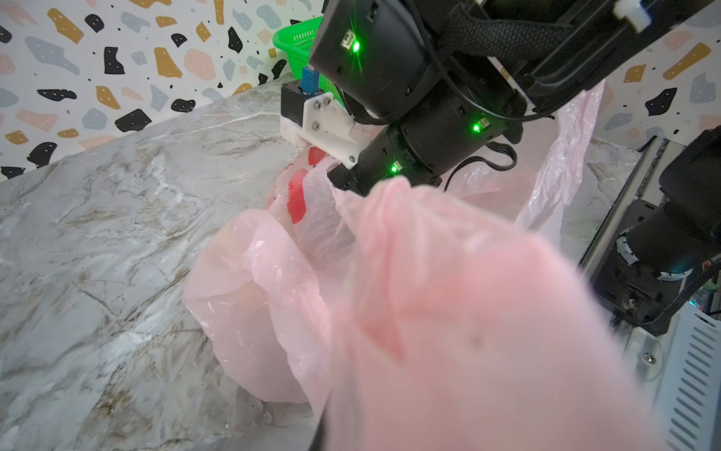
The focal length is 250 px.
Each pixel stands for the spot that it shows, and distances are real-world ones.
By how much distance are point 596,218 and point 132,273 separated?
62.4 centimetres

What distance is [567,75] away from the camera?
11.2 centimetres

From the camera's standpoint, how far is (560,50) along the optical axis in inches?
4.30

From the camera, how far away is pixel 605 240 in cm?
32.8

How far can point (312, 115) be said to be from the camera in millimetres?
199

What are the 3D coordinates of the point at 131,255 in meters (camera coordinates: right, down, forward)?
(-0.288, 0.024, 0.323)

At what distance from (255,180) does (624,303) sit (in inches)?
19.55

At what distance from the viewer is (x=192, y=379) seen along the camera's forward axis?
0.241 m

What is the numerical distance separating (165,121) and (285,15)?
0.366 metres

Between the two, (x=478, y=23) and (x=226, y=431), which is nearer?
(x=478, y=23)

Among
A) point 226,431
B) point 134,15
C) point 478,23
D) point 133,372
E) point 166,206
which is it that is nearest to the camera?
point 478,23

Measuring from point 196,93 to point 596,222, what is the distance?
30.68 inches

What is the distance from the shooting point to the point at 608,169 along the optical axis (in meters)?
0.426

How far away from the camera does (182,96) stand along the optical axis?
54.9 cm

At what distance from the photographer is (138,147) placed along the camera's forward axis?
0.457m

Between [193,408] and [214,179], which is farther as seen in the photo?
[214,179]

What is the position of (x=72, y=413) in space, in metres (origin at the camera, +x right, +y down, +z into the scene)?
(-0.255, 0.150, 0.226)

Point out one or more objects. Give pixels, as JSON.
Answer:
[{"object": "basket", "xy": [297, 38]}, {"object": "bag", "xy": [272, 312]}]
